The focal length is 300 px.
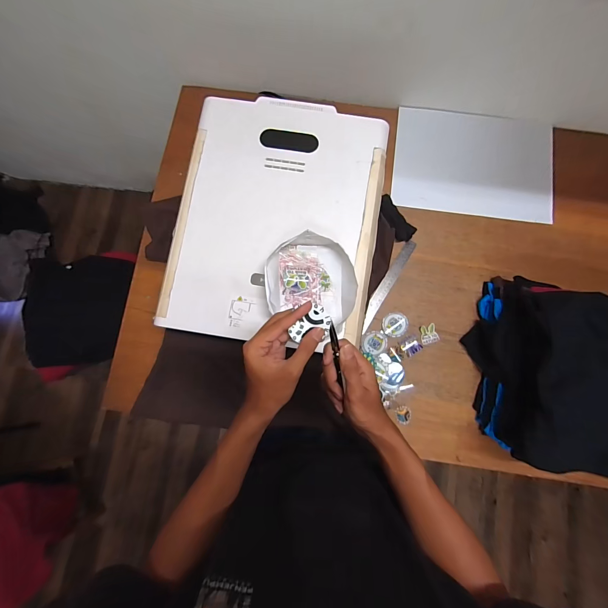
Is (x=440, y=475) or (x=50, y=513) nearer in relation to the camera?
(x=50, y=513)

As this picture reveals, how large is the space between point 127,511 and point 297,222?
1.65 m

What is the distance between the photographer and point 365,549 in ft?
1.24

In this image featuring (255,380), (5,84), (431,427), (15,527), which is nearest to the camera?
(255,380)

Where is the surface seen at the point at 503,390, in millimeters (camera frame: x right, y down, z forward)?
(433, 187, 651)

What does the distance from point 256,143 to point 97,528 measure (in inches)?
71.23

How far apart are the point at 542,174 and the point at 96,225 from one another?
6.637ft

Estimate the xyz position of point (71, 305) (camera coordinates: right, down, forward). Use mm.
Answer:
(-836, 6, 1081)

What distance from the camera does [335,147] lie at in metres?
0.62

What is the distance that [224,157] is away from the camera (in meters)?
0.63

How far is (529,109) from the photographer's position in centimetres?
80.6

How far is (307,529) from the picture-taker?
0.40 metres

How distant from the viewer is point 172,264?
1.996ft

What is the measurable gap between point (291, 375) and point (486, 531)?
5.381ft

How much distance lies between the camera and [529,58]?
74.8cm

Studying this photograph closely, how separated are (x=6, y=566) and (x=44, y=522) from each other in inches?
6.33

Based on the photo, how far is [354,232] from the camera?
601mm

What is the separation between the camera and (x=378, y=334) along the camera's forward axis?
2.386ft

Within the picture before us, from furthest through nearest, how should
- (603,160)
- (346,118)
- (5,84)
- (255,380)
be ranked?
(5,84) > (603,160) > (346,118) > (255,380)

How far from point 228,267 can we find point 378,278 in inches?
14.38

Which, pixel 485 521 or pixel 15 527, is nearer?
pixel 15 527

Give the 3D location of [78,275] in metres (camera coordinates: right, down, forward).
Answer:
(-0.802, -0.103, 1.066)

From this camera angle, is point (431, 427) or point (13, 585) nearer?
point (431, 427)
